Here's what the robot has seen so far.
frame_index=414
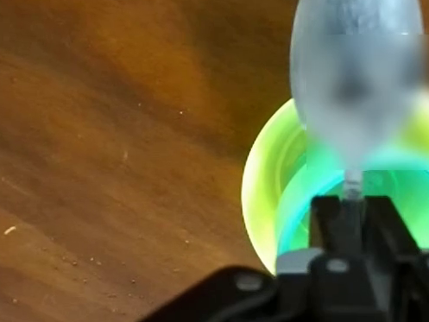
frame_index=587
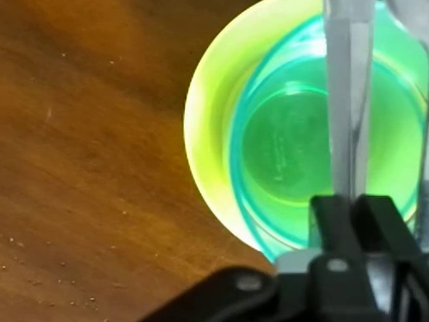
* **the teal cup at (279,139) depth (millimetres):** 316
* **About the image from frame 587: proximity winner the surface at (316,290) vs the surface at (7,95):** surface at (316,290)
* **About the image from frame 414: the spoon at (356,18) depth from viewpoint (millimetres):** 165
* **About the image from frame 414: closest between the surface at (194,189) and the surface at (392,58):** surface at (392,58)
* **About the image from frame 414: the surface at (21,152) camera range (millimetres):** 362
